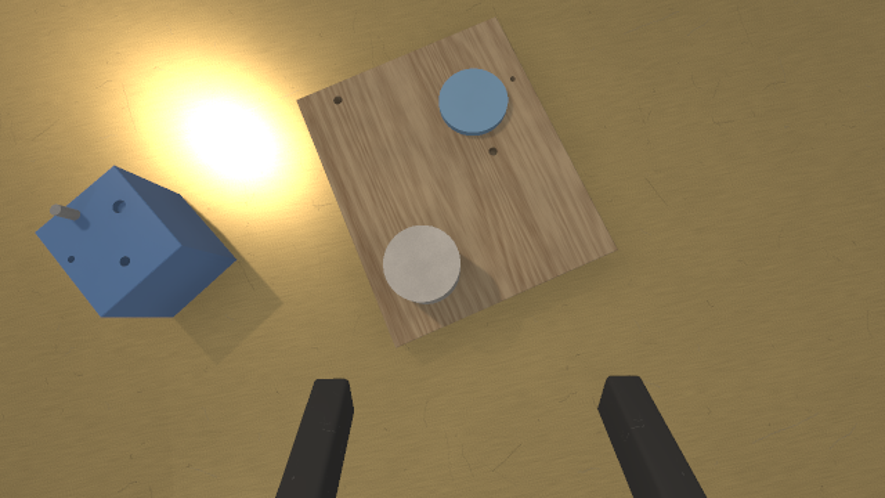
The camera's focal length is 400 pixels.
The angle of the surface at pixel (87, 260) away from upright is 90°.
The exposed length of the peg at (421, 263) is 1.6 inches.
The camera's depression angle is 80°.
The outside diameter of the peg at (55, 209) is 0.3 inches.
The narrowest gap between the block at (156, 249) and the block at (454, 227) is 3.8 inches.
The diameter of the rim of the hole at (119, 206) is 0.4 inches.
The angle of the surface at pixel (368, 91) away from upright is 90°.
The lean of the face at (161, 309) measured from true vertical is 0°.
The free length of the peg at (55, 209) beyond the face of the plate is 0.5 inches.
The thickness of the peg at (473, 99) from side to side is 2.1 inches.
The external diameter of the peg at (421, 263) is 1.9 inches.
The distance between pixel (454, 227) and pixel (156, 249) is 7.8 inches.
